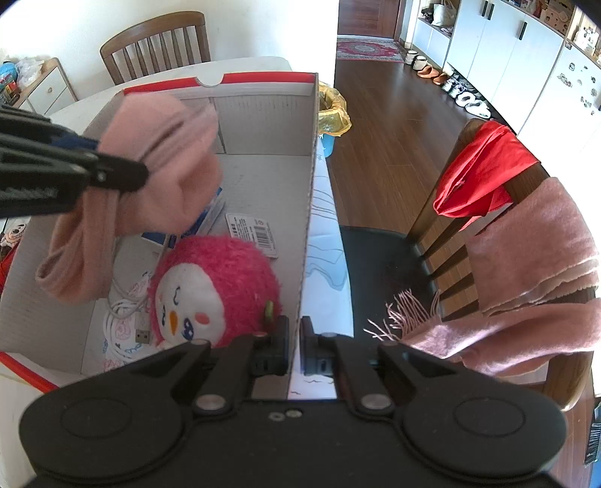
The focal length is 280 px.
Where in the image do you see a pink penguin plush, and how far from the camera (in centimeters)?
(218, 289), 14.8 centimeters

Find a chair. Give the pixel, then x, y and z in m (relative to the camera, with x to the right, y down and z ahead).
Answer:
[524,183], at (0.334, -0.109, 0.298)

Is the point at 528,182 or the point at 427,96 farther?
the point at 427,96

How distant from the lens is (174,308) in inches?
6.05

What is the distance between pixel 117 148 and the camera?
0.131 m

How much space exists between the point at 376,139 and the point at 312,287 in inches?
56.22

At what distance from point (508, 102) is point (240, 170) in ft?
6.475

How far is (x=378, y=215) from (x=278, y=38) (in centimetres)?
91.8

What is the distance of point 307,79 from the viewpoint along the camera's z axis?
0.214 meters

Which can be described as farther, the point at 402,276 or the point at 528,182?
the point at 402,276

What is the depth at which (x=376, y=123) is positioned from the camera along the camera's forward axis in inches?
58.55

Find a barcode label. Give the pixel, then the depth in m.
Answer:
(255,233), 0.245 m

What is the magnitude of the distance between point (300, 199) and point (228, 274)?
0.478 ft

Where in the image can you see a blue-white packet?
[195,225]

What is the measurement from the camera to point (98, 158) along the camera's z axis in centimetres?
10.8

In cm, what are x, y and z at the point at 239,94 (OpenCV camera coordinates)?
(-5.5, -15.5, 23.1)

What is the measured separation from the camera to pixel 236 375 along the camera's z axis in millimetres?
68

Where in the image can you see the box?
(308, 180)

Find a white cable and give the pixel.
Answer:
(124, 312)

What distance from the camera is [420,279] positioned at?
1.924ft

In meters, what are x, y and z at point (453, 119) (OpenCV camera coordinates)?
(1.097, -0.968, 1.569)

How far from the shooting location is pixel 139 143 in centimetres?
13.9

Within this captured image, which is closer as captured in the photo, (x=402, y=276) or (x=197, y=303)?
(x=197, y=303)
